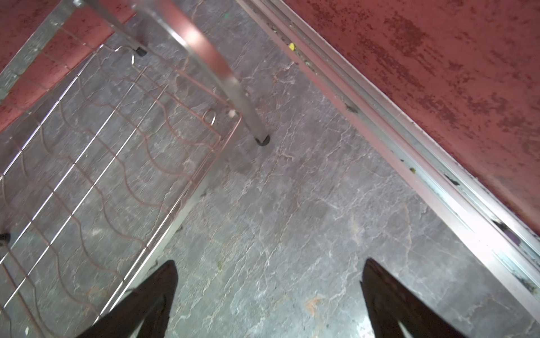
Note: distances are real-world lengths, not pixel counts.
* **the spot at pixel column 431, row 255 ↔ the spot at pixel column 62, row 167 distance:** 45.3 cm
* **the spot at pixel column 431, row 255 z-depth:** 17.1 cm
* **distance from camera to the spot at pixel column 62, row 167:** 26.9 cm
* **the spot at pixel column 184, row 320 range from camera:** 20.0 cm
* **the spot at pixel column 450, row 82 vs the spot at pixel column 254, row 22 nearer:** The spot at pixel column 450, row 82
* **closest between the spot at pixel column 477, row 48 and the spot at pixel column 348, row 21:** The spot at pixel column 477, row 48
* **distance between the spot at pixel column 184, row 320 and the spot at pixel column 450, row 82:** 34.0 cm
